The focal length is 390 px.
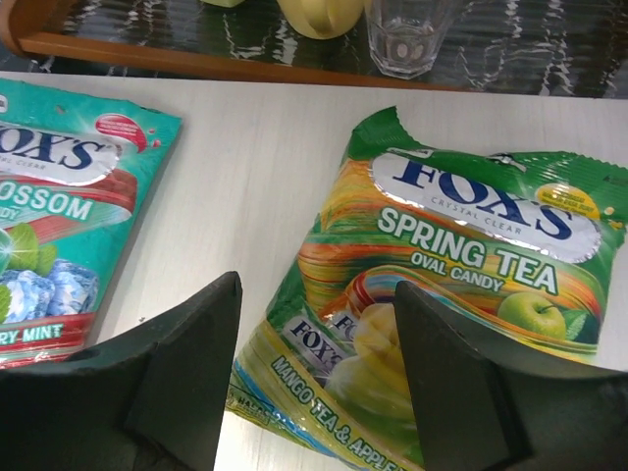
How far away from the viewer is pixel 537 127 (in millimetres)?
200

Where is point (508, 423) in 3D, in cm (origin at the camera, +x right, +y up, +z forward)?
(3.0, -2.9, 6.0)

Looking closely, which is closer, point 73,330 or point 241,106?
point 73,330

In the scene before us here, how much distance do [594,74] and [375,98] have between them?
191 mm

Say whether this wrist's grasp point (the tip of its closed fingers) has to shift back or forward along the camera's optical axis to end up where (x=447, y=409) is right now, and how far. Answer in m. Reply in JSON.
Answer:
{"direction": "back", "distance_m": 0.060}

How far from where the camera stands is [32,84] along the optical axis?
0.679 feet

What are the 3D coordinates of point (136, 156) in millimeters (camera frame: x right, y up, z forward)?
(-91, 42, 193)

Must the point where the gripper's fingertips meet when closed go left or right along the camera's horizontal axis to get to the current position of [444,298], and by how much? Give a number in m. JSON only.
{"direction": "right", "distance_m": 0.050}

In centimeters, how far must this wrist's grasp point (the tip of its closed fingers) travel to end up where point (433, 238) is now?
5.2

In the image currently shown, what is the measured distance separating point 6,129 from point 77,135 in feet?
0.118

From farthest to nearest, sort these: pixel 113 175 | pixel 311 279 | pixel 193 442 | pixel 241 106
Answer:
pixel 241 106
pixel 113 175
pixel 311 279
pixel 193 442

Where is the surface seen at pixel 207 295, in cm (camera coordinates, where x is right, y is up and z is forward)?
(-3.5, -1.8, 12.2)

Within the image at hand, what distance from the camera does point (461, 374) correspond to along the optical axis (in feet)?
0.263

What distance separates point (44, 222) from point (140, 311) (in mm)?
59

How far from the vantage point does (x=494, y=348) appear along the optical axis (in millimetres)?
81

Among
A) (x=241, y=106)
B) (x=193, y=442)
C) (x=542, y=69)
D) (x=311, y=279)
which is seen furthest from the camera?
(x=542, y=69)

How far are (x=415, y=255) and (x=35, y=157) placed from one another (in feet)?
0.612

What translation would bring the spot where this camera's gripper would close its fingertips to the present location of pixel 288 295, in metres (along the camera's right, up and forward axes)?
(-0.010, -0.003, 0.002)

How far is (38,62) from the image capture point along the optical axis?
306mm

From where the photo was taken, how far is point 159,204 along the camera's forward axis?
0.649 feet

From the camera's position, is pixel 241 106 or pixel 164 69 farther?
pixel 164 69

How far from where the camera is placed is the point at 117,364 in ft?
0.221

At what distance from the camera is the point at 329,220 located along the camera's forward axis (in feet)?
0.528

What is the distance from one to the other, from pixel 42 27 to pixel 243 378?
334mm

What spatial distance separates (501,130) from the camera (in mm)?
200

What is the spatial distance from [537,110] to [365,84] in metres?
0.108

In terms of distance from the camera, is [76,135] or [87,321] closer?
[87,321]
